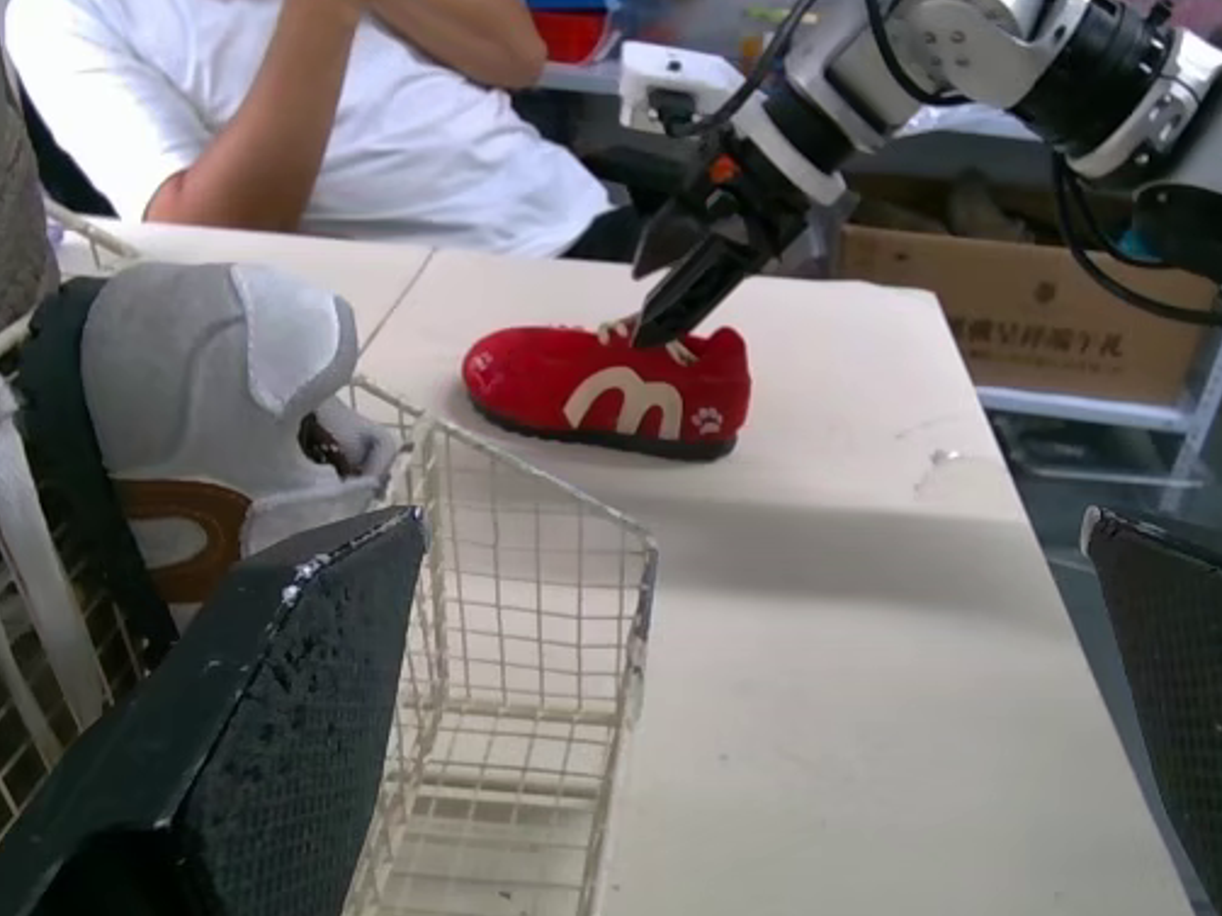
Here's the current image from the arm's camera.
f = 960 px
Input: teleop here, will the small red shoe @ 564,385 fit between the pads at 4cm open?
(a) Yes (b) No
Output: (b) No
